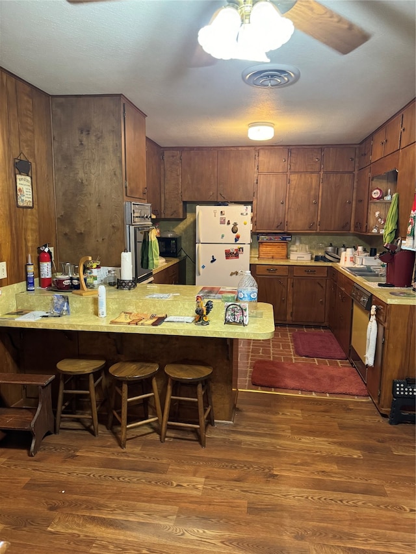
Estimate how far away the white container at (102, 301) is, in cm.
259.4
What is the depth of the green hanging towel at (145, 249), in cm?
343.0
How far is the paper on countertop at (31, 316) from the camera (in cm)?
261.5
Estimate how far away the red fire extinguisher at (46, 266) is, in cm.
296.5
